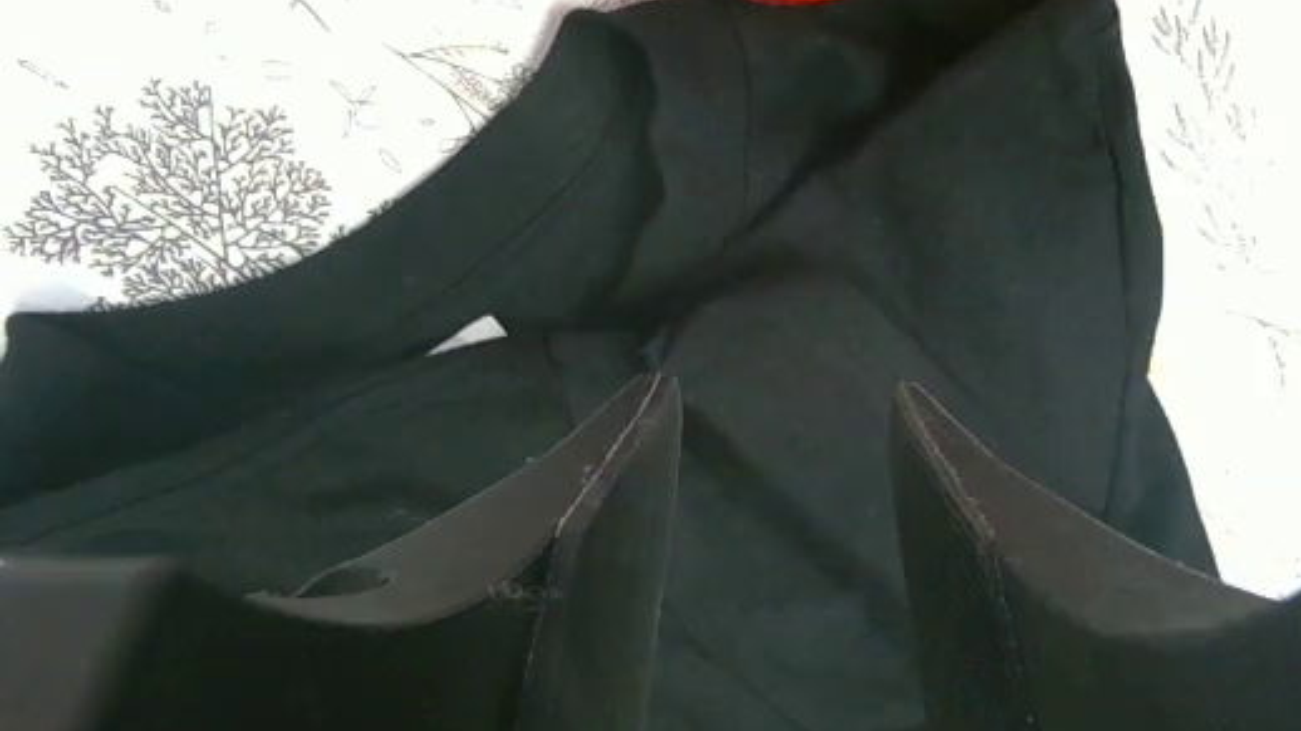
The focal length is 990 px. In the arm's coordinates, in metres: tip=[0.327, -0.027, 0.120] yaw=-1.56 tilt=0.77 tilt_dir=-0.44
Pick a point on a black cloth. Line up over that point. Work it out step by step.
Black cloth: at (799, 212)
Going straight down, the gripper lands at: (620, 285)
Gap right in the image ≈ 0.043 m
Gap up in the image ≈ 0.018 m
Image right, in the arm's axes = (cos(yaw), sin(yaw)) = (cos(-1.56), sin(-1.56)) = (0.011, -1.000)
Image up, in the arm's axes = (-sin(yaw), cos(yaw)) = (1.000, 0.011)
Move = gap right × image right + gap up × image up = 0.043 × (0.011, -1.000) + 0.018 × (1.000, 0.011) = (0.018, -0.043) m
New position = tip + move = (0.327, -0.027) + (0.018, -0.043) = (0.345, -0.070) m
Length of the move = √(0.018² + (-0.043)²) = 0.047 m
Already lined up (within 0.02 m)? 0.047 ≥ 0.02, so no
